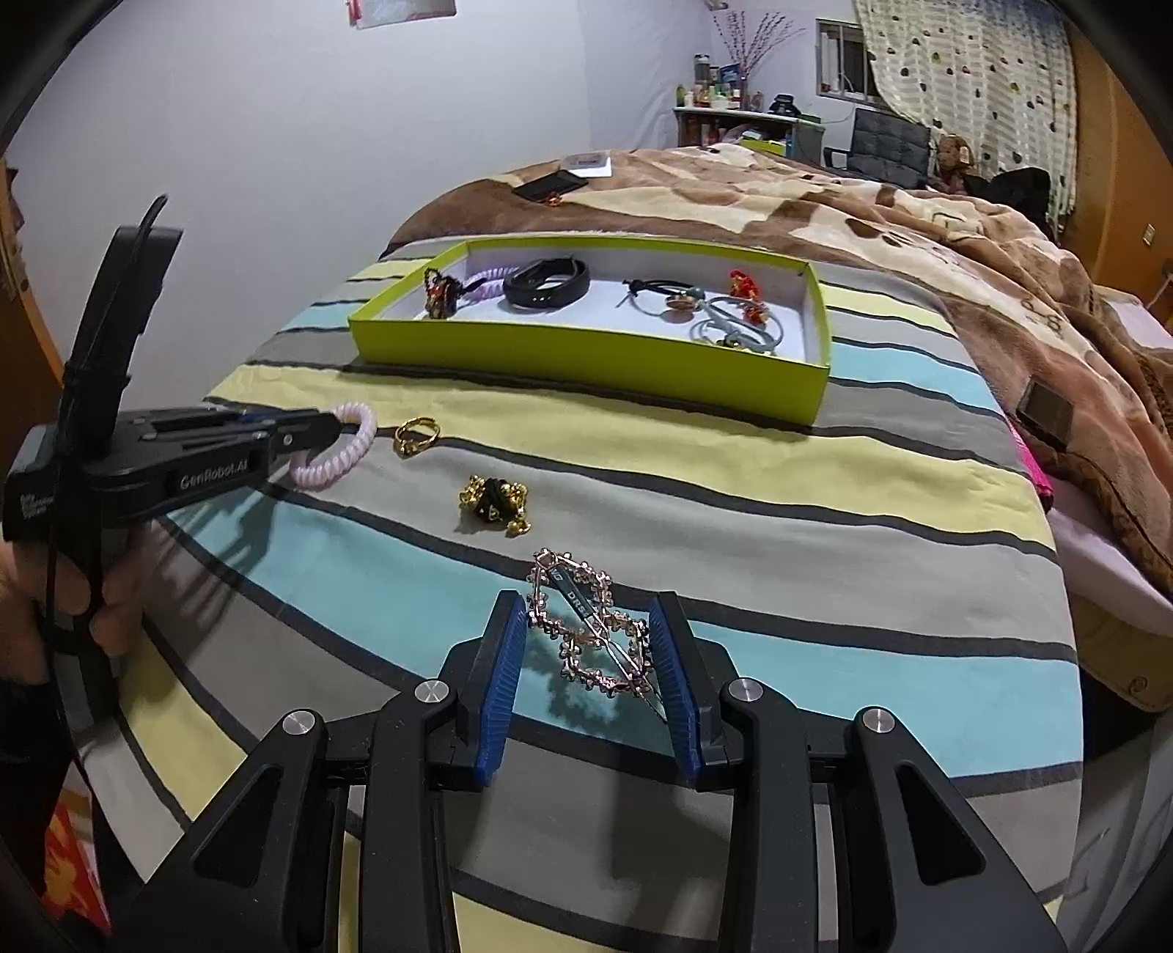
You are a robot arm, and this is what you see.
If the robot kept only the left half of the image, would the part of the striped cloth at [865, 557] still be visible? Answer: no
Which direction, right or left, would you tug the striped cloth at [865, 557] to get it farther from the middle of the image? Answer: right
